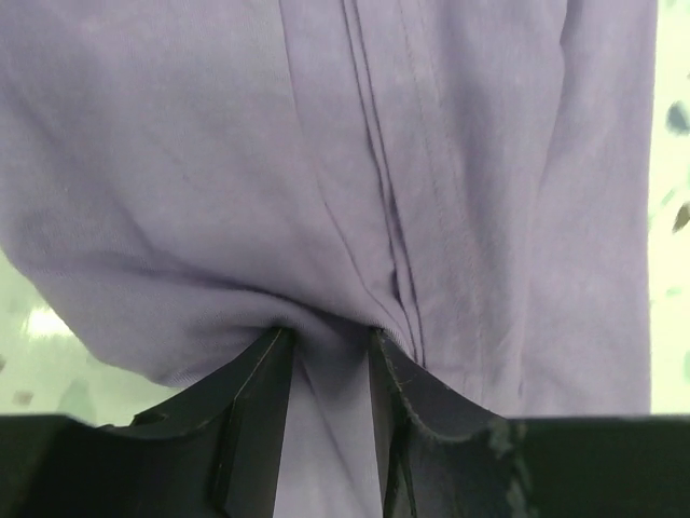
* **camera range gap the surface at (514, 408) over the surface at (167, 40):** 6.1 cm.
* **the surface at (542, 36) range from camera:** 14.1 cm.
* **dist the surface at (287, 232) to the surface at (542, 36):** 10.9 cm.
